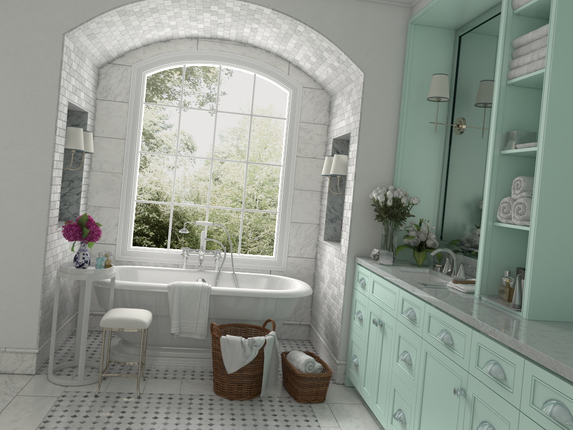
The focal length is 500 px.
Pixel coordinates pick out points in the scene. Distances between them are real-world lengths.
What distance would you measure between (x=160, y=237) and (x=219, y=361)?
22.1 feet

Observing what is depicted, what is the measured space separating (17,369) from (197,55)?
341 cm

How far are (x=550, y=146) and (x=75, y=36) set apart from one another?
3644 millimetres

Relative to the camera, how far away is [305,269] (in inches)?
218

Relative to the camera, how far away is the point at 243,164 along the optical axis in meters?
10.5

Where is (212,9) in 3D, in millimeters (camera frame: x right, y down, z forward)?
(-664, -1650, 4442)

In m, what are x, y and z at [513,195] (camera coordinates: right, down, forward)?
(1.25, 0.01, 2.72)

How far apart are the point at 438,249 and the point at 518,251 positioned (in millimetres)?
797

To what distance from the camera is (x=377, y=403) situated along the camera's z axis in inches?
140

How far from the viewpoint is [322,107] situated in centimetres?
553

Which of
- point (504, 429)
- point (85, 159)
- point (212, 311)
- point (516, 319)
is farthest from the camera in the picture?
point (85, 159)

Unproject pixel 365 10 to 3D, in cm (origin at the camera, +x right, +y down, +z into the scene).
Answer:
(69, -161, 433)

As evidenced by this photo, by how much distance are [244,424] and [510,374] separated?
205 centimetres

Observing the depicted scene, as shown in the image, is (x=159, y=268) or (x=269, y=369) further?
(x=159, y=268)

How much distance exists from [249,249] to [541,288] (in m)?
8.40

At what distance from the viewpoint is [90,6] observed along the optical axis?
13.1 feet

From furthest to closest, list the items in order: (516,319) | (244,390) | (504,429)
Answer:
1. (244,390)
2. (516,319)
3. (504,429)

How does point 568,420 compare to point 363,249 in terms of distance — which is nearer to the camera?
point 568,420

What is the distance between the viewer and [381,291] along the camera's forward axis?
3684 millimetres

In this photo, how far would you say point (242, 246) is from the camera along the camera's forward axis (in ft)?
34.6

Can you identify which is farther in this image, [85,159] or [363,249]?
[85,159]

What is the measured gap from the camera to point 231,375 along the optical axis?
3839mm

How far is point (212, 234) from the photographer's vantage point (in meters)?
10.4
